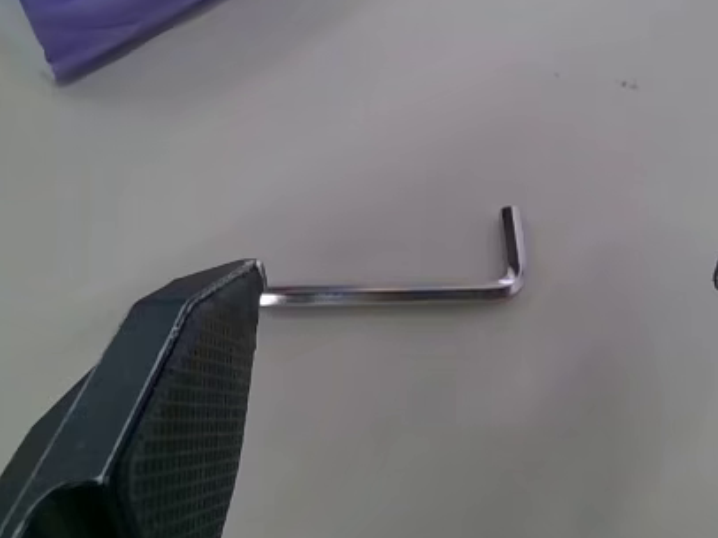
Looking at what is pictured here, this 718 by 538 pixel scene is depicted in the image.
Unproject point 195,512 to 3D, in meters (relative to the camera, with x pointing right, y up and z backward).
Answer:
(-0.017, -0.025, -0.074)

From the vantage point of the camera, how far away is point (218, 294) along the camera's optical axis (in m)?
0.083

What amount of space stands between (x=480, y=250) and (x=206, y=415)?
0.104 m

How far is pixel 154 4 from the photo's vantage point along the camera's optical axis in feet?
0.664

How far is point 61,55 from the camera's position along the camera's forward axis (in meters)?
0.194

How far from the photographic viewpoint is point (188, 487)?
72 mm

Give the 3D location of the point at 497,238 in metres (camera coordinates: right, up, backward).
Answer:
(0.034, 0.008, -0.170)

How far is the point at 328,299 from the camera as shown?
0.159 metres

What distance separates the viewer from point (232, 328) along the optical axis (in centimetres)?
8.8

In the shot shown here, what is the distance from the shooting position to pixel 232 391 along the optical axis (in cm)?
8.7

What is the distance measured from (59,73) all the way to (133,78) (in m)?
0.020

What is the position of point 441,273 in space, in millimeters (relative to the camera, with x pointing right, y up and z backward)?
(20, -1, -165)

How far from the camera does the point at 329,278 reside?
163 millimetres

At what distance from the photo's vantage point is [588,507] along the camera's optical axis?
11.6cm
